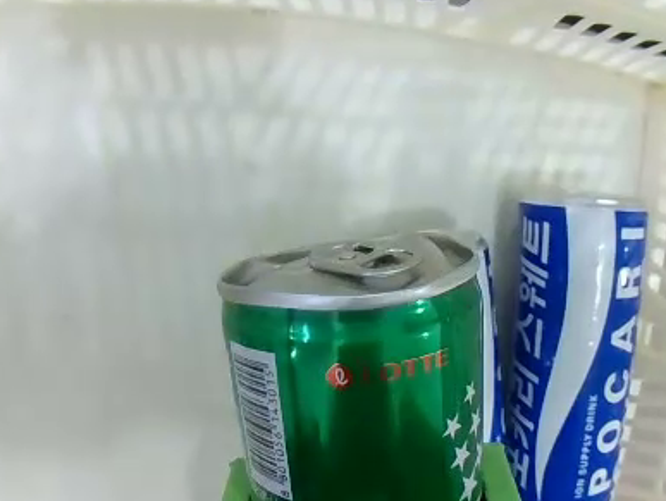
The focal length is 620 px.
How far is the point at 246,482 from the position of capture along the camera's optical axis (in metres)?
0.127

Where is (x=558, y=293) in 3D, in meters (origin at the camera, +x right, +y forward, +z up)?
(0.083, 0.220, -0.015)

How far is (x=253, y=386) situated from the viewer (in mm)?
107

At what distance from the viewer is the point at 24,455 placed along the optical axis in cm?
22.7

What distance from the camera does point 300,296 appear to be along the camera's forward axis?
9.9 centimetres

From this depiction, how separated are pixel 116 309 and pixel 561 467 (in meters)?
0.185

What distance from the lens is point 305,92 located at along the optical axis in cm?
23.0

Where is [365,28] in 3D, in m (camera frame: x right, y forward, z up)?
(0.012, 0.230, 0.086)

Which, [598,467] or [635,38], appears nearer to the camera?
[635,38]

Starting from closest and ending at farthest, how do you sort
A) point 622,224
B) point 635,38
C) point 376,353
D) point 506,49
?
point 376,353 < point 635,38 < point 622,224 < point 506,49

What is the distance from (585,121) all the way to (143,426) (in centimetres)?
22.6

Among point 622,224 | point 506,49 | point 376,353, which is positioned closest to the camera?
point 376,353

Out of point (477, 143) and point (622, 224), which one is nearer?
point (622, 224)

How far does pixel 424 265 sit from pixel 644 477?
0.689 ft

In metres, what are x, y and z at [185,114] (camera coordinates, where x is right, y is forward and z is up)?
(-0.054, 0.223, 0.051)

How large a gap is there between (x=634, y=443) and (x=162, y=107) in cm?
24.9

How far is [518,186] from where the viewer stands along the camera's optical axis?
25.2 centimetres

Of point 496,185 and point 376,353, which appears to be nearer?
point 376,353

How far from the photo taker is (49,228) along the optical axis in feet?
0.716

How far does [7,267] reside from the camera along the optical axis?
0.711 ft

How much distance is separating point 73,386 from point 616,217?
8.59 inches

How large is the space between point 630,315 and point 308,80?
152mm

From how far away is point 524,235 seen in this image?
0.232 metres
